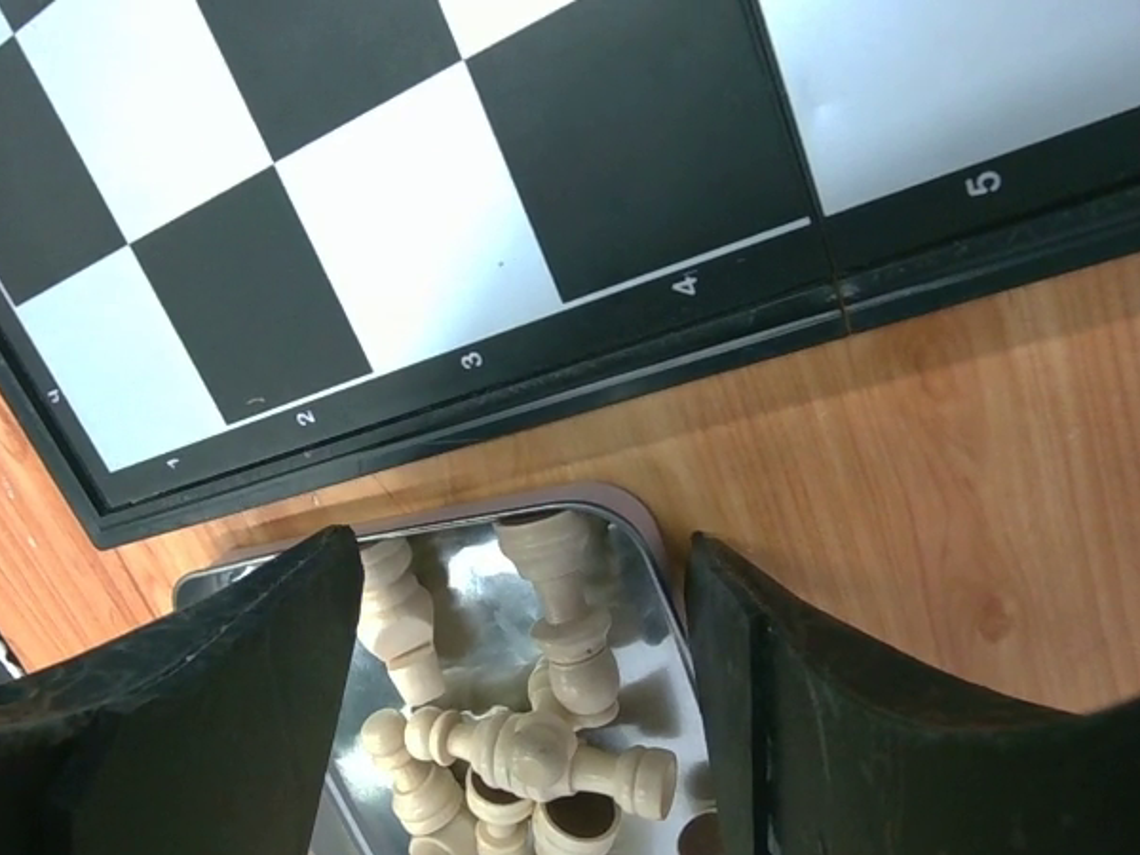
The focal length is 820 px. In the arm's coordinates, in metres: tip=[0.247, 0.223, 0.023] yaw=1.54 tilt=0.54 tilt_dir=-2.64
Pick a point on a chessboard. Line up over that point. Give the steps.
Chessboard: at (301, 219)
Going straight down, the gripper lands at: (522, 545)
Error right in the picture ≈ -0.044 m
Error up in the picture ≈ 0.056 m
Picture right, in the arm's axes = (cos(yaw), sin(yaw)) = (cos(1.54), sin(1.54)) = (0.031, 1.000)
Picture up, in the arm's axes = (-sin(yaw), cos(yaw)) = (-1.000, 0.031)
Move = error right · picture right + error up · picture up = -0.044 · (0.031, 1.000) + 0.056 · (-1.000, 0.031) = (-0.057, -0.042) m
Goal = tip + move = (0.247, 0.223) + (-0.057, -0.042) = (0.190, 0.181) m
Distance to move = √((-0.057)² + (-0.042)²) = 0.071 m
Lined up already (within 0.02 m)? 0.071 ≥ 0.02, so no
